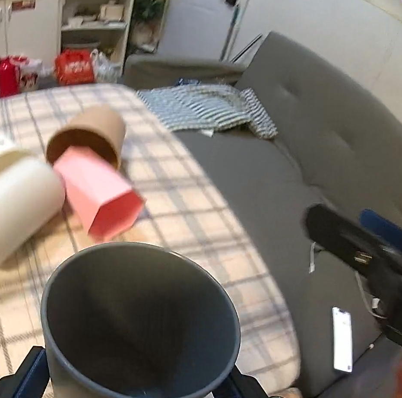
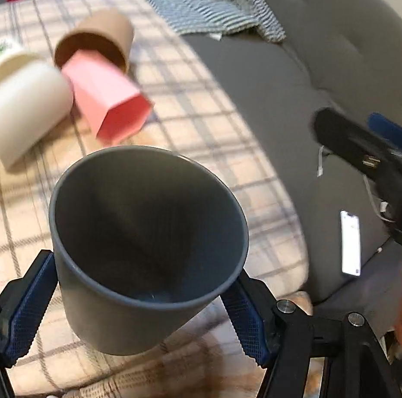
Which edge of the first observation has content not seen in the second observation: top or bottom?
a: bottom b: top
b
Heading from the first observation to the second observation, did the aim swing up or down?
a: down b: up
a
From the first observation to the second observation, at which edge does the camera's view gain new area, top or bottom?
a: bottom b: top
a
